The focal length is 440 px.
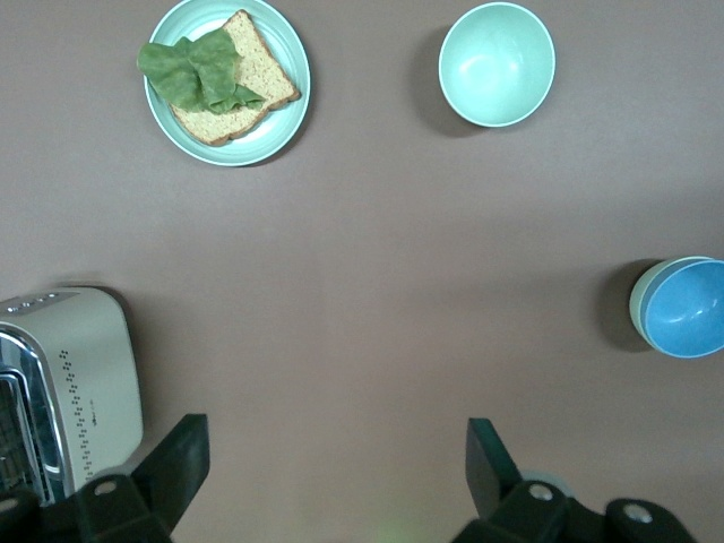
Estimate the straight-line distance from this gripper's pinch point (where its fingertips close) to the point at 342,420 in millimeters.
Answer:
501

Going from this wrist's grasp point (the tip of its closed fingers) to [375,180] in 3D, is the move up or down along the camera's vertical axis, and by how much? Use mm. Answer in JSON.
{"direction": "up", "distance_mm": 188}

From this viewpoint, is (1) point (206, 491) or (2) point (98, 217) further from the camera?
(1) point (206, 491)

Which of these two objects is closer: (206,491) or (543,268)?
(543,268)

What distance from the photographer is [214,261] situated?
593mm

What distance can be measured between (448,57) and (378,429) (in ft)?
1.67

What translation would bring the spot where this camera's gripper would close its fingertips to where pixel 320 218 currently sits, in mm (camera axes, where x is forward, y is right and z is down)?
(421, -49, -139)

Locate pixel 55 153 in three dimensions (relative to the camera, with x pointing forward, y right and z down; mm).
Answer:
(561, -400, -159)

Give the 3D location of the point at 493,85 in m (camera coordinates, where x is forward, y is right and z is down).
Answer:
(0.546, 0.161, -0.239)

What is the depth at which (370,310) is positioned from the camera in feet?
2.00

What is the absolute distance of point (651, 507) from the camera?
0.313 feet

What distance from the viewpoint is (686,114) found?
1.872ft

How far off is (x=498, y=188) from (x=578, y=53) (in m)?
0.19

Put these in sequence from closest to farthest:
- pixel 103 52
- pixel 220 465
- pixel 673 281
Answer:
pixel 103 52 < pixel 673 281 < pixel 220 465

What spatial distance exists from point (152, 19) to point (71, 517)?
0.60 meters

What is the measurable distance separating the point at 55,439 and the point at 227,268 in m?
0.27

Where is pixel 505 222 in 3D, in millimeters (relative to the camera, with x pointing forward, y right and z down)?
(592, 188, -73)

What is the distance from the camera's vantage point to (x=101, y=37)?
1.760 feet

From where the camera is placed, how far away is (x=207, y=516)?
668 millimetres

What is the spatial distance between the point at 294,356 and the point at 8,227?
0.42 m

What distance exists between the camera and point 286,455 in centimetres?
65.1

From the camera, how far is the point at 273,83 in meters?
0.53

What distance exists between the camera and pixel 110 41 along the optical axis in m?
0.54

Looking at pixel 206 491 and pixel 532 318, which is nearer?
pixel 532 318

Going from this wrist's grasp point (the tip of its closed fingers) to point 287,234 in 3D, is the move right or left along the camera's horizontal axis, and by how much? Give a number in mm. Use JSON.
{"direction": "left", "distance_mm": 94}

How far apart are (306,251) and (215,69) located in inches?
9.60

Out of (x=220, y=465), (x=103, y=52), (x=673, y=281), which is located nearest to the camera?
(x=103, y=52)
